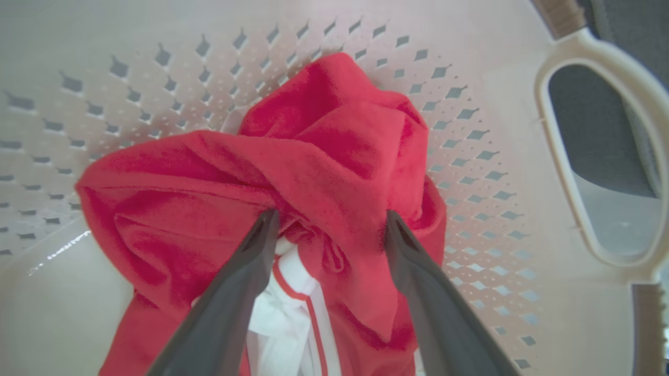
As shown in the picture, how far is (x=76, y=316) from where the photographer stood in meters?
0.131

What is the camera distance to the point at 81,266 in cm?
13.6

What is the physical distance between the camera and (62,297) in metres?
0.129
